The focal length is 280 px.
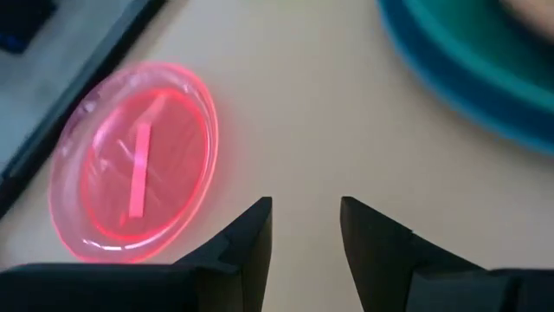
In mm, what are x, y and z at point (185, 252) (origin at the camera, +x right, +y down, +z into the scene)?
(-59, 59, 175)

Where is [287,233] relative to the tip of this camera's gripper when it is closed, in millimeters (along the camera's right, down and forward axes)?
(-5, 23, 51)

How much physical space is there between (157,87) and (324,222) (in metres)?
0.166

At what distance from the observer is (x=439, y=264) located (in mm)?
58

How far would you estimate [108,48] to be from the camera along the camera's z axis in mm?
250

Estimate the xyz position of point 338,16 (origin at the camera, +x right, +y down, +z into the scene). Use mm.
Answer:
(42, -100, 196)

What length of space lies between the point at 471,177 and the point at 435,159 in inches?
0.73

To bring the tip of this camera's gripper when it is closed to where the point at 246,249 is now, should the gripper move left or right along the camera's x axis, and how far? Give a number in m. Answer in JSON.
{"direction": "left", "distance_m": 0.018}

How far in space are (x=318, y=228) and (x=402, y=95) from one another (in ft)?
0.302

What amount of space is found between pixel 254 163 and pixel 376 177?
0.246 feet

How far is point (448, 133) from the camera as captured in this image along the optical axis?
0.151 metres

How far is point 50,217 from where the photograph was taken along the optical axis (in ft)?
0.707

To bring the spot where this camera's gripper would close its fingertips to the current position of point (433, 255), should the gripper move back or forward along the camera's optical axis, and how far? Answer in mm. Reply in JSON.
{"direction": "back", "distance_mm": 47}

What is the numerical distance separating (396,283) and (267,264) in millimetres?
40

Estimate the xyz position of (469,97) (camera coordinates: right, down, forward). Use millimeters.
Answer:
(91, -29, 132)

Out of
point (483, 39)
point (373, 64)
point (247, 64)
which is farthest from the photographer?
point (247, 64)

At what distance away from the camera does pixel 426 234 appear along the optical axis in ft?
0.458

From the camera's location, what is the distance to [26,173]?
9.32 inches

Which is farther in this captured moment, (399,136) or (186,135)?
(186,135)

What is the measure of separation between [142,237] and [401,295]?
0.171 meters

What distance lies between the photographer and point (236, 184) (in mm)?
179

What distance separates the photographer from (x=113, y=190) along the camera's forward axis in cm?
20.1

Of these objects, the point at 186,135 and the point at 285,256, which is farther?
the point at 186,135

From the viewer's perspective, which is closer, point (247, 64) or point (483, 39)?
point (483, 39)

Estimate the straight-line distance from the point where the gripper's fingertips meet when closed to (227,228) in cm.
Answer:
4.1

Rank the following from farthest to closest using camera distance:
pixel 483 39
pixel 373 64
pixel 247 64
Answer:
pixel 247 64 > pixel 373 64 > pixel 483 39

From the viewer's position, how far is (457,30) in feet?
0.477
